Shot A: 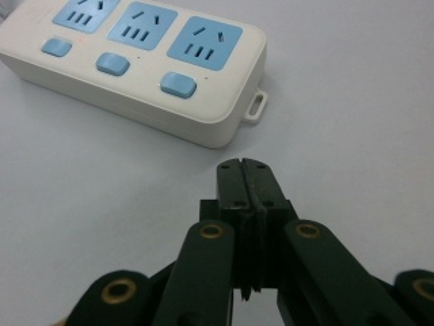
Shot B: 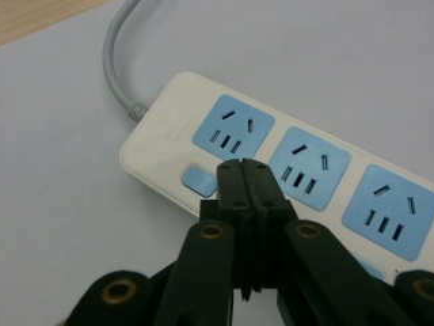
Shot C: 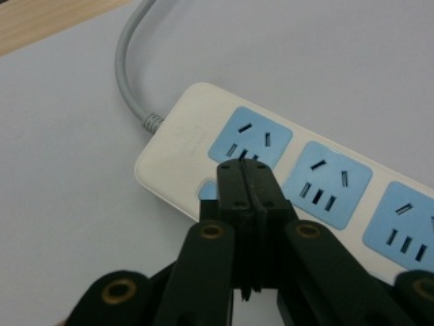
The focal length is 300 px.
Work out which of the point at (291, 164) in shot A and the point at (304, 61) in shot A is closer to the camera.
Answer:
point at (291, 164) in shot A
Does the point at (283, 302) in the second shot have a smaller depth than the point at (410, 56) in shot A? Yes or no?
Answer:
yes
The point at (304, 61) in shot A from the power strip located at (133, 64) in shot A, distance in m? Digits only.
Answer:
0.109
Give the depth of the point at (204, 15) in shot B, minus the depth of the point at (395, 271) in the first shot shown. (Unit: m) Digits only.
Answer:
0.090
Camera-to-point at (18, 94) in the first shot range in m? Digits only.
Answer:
0.201
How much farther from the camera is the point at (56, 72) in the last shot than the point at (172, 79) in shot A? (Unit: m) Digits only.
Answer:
0.077
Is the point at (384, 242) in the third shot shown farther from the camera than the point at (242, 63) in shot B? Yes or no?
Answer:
no
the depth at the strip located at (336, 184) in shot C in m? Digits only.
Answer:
0.141
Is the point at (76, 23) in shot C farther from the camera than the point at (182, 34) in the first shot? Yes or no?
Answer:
yes
